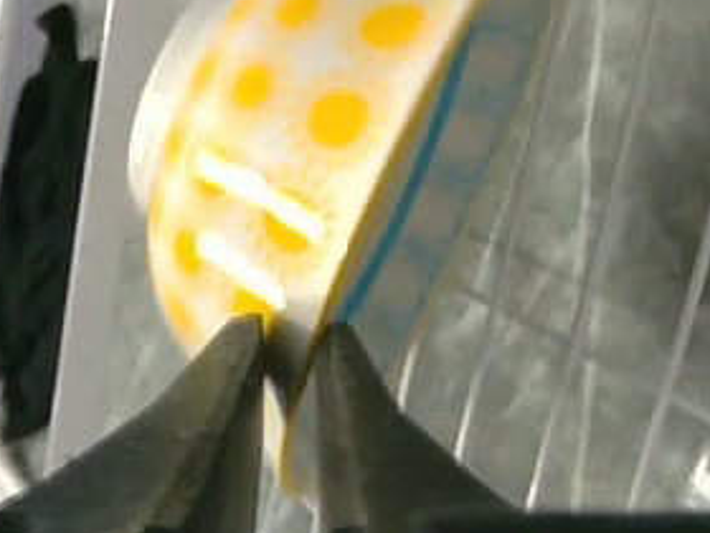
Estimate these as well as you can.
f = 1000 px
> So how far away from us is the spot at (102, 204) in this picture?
It's about 0.286 meters away.
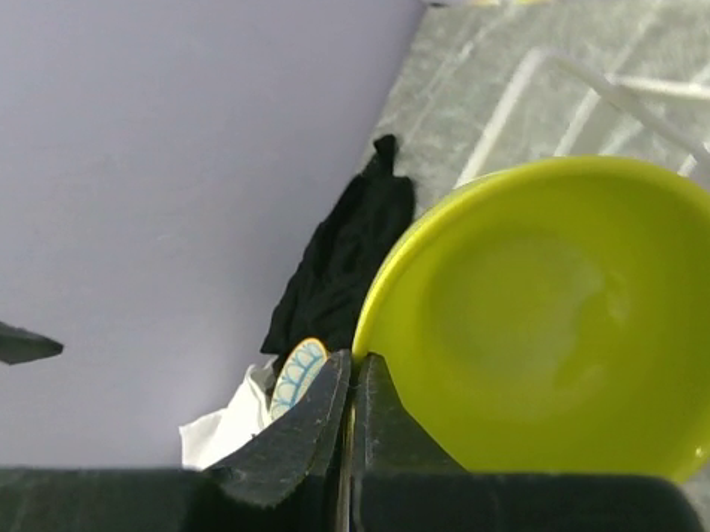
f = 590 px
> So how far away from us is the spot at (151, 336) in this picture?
It's about 0.742 meters away.
